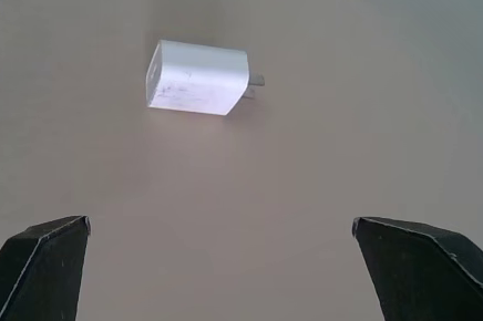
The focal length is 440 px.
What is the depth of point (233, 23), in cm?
29.1
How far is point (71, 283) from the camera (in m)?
0.092
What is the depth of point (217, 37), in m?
0.281
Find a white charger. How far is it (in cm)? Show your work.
Location: (192, 78)
Opposite edges: (201, 112), (209, 47)
Apparent span = sqrt((209 - 201)^2 + (112 - 47)^2) = 65 px
Physical span: about 3.6 cm
Depth = focal length * physical span / apparent span = 440 * 3.6 / 65 = 24.4 cm
